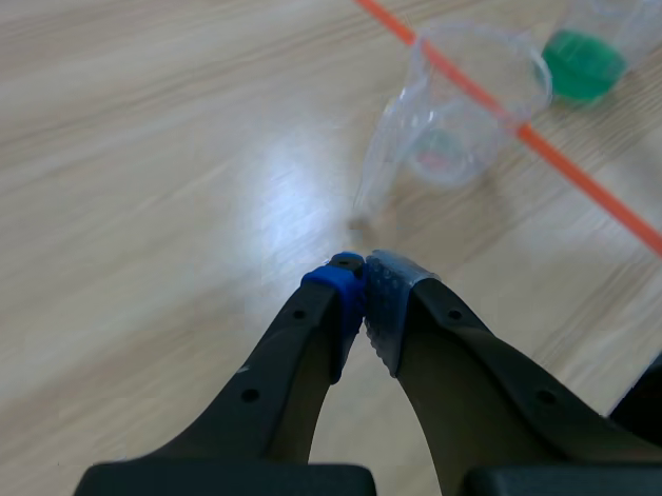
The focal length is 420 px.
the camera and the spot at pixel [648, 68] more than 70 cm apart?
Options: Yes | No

No

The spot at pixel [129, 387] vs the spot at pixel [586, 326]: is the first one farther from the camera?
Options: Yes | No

No

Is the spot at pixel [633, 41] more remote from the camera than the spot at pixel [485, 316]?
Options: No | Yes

Yes

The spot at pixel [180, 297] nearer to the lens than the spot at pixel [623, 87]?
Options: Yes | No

Yes

